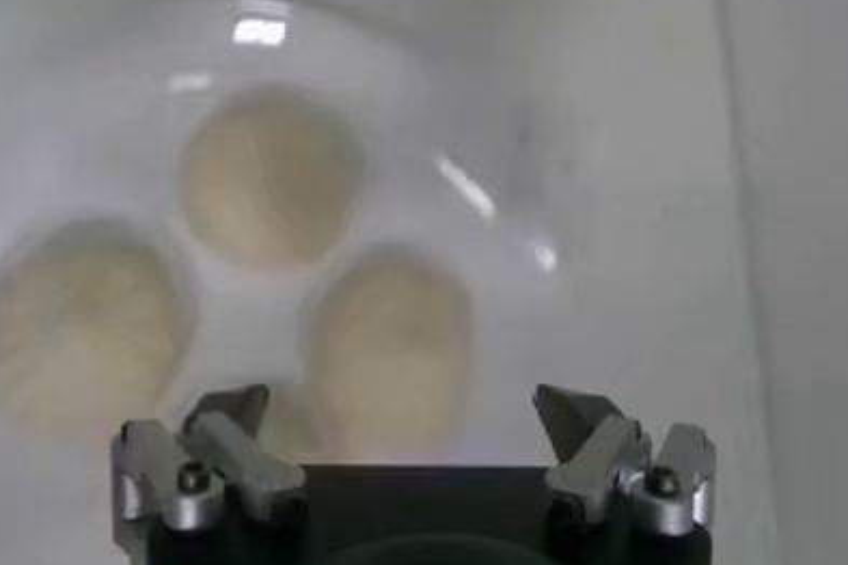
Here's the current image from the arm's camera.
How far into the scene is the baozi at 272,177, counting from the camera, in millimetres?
Approximately 328 millimetres
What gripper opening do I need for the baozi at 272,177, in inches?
Approximately 3.2 inches
